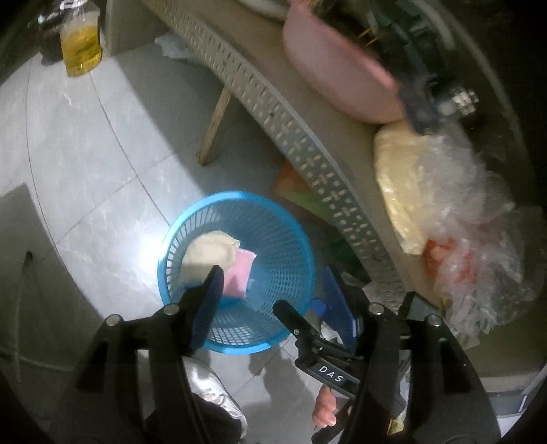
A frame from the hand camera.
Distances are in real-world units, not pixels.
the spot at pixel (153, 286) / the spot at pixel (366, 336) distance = 47.0cm
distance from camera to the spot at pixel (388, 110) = 20.5cm
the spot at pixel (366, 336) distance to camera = 7.0cm
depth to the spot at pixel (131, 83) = 45.5cm
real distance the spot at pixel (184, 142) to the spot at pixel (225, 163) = 13.2cm
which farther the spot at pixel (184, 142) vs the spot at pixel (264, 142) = the spot at pixel (264, 142)
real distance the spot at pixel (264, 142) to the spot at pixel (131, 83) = 50.3cm
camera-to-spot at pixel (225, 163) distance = 55.0cm
